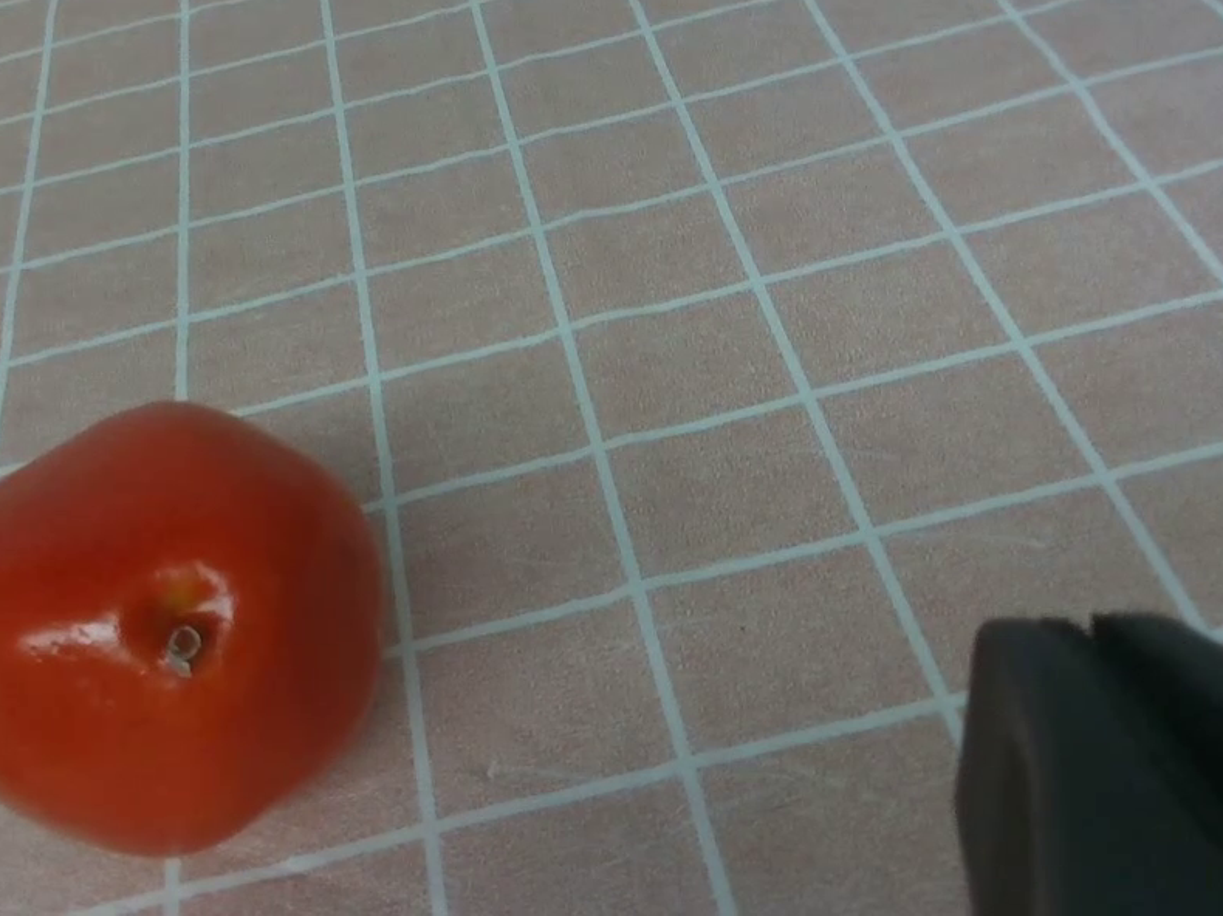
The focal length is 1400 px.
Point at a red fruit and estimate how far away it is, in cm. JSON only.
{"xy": [154, 593], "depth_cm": 21.7}
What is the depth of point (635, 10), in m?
0.43
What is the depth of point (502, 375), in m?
0.33
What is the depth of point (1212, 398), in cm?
29.1
